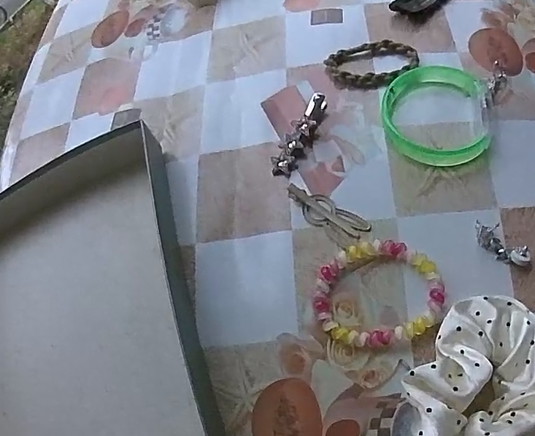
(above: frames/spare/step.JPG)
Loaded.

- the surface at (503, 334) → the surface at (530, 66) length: 21.0 centimetres.
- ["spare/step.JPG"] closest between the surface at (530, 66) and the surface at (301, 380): The surface at (301, 380).
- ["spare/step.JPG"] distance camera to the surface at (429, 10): 32.7 centimetres.
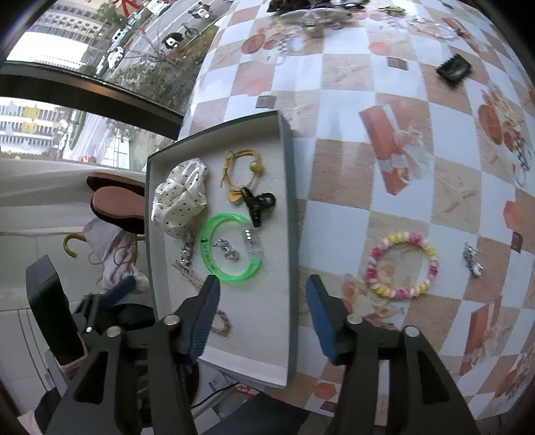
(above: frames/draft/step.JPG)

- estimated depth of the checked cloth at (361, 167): 17.5 centimetres.
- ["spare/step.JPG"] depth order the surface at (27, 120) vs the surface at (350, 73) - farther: The surface at (27, 120).
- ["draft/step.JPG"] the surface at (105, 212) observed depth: 39.7 centimetres.
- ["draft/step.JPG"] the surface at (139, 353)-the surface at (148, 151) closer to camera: The surface at (139, 353).
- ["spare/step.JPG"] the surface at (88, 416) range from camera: 25.9 centimetres.
